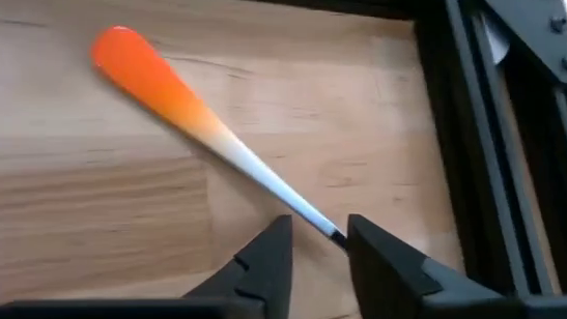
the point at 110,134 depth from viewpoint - 10 centimetres
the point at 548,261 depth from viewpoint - 14 centimetres
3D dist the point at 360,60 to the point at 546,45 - 9 centimetres
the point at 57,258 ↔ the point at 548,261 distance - 18 centimetres
